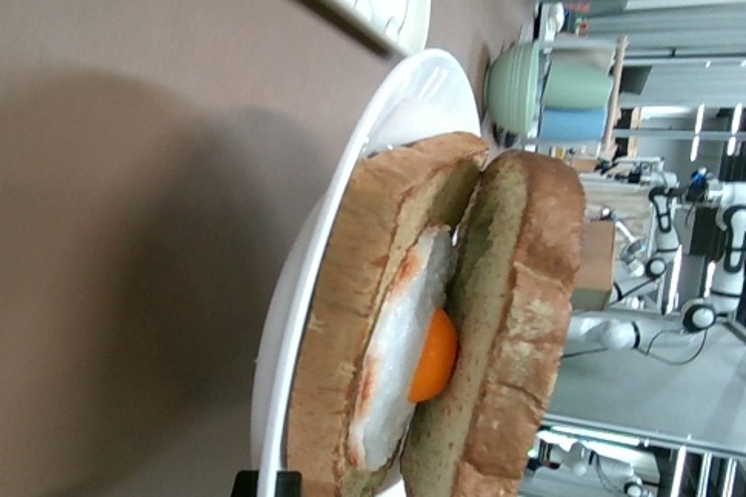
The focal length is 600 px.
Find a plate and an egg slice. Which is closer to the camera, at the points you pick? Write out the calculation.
Plate: pixel (426, 97), depth ~ 20.1 cm
Egg slice: pixel (416, 293), depth ~ 17.9 cm
Compare the depths: 17.9 < 20.1
Closer: egg slice
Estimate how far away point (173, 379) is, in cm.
20.0
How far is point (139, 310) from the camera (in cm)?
18.1
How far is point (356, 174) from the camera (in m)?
0.151
